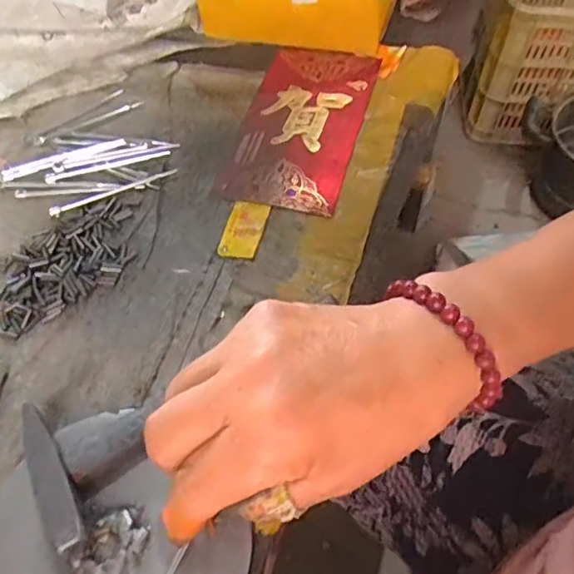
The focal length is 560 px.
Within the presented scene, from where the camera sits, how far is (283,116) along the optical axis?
42.0cm

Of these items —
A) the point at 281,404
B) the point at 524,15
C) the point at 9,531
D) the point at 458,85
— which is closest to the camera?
the point at 281,404

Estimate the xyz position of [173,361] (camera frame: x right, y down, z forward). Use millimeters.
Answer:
(-64, 42, 317)

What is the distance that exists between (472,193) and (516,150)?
12.6 cm

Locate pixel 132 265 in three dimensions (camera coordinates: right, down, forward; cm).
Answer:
(-9.8, -1.4, 35.7)

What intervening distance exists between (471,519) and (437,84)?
1.076 ft

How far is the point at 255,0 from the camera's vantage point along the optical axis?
17.41 inches

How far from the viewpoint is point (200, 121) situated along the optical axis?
16.76 inches

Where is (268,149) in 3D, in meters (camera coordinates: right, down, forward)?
(-0.013, -0.099, 0.404)

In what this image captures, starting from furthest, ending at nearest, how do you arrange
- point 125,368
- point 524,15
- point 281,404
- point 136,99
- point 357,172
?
point 524,15, point 136,99, point 357,172, point 125,368, point 281,404

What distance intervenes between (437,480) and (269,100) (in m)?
0.313

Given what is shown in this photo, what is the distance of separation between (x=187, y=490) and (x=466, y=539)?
27.8cm

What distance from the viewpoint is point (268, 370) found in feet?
0.680

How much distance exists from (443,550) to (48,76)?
49.0 centimetres

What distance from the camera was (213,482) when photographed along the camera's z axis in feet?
0.685

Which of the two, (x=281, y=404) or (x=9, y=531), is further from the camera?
(x=9, y=531)

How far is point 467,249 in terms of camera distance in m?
0.920

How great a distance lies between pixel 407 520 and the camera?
0.428 metres

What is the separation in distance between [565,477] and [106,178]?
0.388m

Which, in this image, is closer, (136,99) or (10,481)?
(10,481)

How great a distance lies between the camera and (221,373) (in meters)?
0.218

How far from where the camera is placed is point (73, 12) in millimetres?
538

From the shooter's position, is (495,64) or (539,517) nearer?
(539,517)
